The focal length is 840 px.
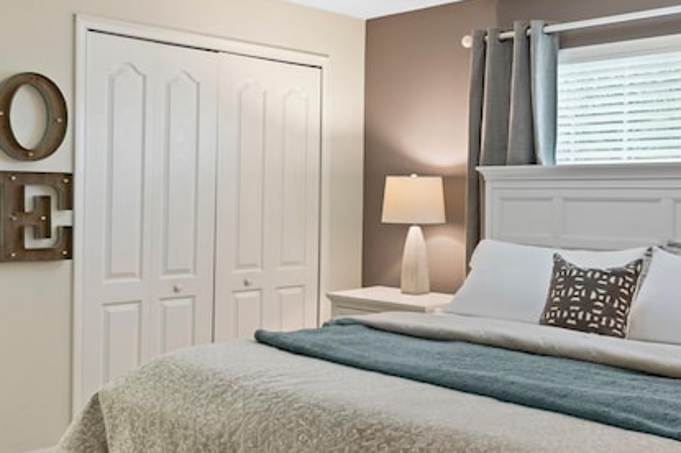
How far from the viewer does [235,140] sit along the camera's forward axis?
180 inches

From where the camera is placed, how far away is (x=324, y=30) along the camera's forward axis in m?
4.96

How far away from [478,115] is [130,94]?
5.79 ft

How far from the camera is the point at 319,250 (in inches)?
197

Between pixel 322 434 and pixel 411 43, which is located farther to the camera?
pixel 411 43

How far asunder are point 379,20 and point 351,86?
44cm

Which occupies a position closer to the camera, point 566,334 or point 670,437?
point 670,437

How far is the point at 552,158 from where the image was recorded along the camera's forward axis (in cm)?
410

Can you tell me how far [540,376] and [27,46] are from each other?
8.99 ft

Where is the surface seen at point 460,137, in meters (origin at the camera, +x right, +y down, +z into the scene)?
(0.67, -0.50, 4.64)

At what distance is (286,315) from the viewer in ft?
16.0

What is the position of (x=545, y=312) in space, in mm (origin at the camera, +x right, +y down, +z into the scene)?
(827, 348, 3332)

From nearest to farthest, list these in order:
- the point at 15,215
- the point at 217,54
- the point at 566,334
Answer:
the point at 566,334
the point at 15,215
the point at 217,54

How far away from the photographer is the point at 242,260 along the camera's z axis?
4636mm

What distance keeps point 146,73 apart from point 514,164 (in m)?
1.89

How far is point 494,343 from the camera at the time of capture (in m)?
2.84

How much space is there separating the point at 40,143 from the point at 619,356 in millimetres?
2687

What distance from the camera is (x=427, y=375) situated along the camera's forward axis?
2402 mm

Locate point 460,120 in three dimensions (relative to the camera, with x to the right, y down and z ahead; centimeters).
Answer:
(67, -59, 464)

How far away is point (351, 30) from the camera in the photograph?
511 cm

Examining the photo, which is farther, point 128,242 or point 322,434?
point 128,242

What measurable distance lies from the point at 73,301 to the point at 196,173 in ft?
2.94

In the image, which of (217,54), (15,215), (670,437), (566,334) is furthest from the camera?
(217,54)
